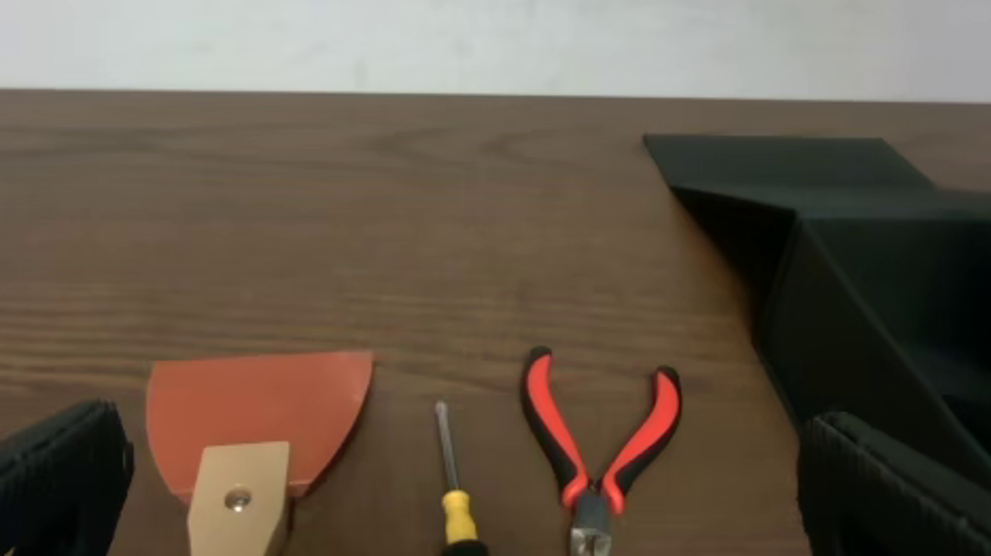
If this photo were rotated 180 degrees, would the wooden handle end up right of centre? yes
In a left-right mirrored copy of this photo, which side shows the wooden handle, left or right? right
